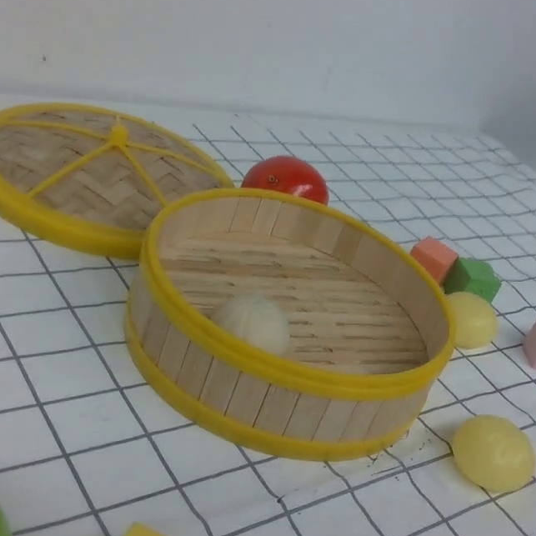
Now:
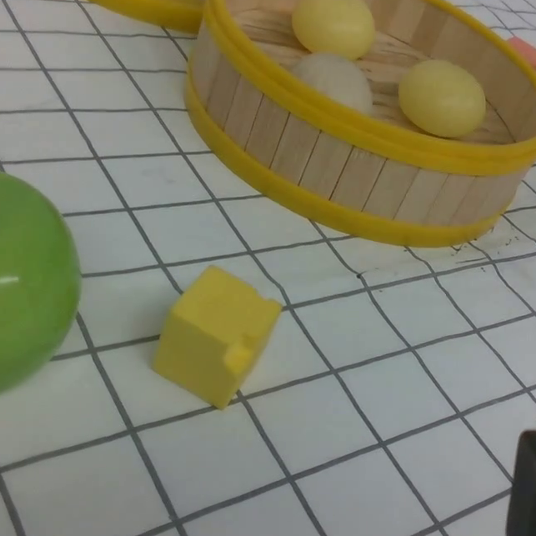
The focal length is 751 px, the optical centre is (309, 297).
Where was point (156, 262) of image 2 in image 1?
[89, 509]
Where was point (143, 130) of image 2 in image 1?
[84, 369]
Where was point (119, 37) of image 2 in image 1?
[66, 274]
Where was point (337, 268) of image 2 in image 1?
[259, 493]
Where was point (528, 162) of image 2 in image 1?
[433, 376]
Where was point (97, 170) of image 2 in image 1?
[39, 417]
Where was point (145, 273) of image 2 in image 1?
[78, 523]
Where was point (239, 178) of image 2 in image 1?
[171, 408]
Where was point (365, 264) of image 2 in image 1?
[286, 486]
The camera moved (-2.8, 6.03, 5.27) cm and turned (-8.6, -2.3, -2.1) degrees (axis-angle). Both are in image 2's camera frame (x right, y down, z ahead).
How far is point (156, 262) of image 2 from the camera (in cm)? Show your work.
Match in image 1: (89, 509)
Lens distortion: small
With the camera's turn undone = (89, 509) rotated by (8.6, 2.3, 2.1) degrees = (122, 383)
Disparity in y = 383 - 262 = 121 px
Pixels from centre = 383 - 297 = 86 px
Depth = (focal length * move down - pixels from centre * move ahead) / disparity = (751 * 6.03 - 86 * 5.27) / 121 = (4528.53 - 453.22) / 121 = 4075.31 / 121 = 33.7 cm
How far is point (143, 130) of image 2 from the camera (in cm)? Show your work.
Match in image 1: (84, 369)
Lens distortion: small
With the camera's turn undone = (84, 369) rotated by (8.6, 2.3, 2.1) degrees = (117, 248)
Disparity in y = 248 - 130 = 118 px
Pixels from centre = 248 - 297 = -49 px
Depth = (focal length * move down - pixels from centre * move ahead) / disparity = (751 * 6.03 - (-49) * 5.27) / 118 = (4528.53 - (-258.23)) / 118 = 4786.76 / 118 = 40.6 cm
